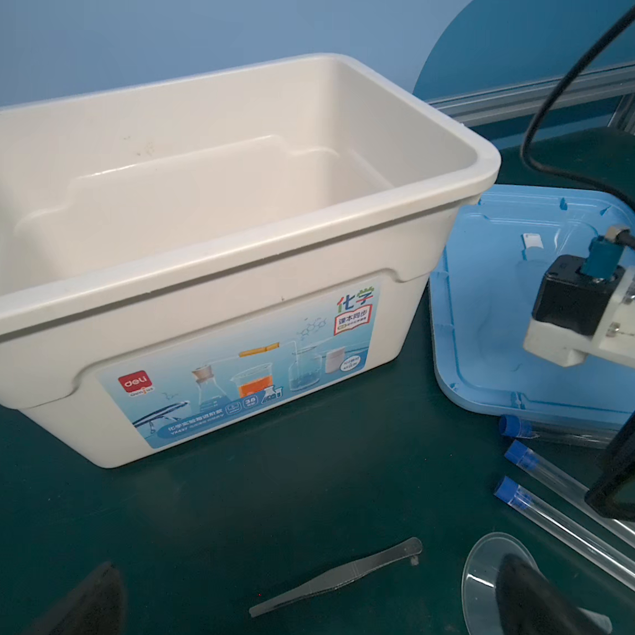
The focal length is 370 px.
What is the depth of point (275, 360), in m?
0.258
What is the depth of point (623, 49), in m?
0.551
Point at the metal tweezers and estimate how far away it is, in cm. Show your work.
Position in the image: (335, 577)
Endpoints: (250, 614), (422, 547)
Size in the image = sqrt((422 - 250)^2 + (614 - 547)^2) = 185 px
Physical size: about 11.8 cm
Depth = focal length * physical size / size in the image = 370 * 11.8 / 185 = 23.6 cm
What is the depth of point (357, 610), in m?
0.232
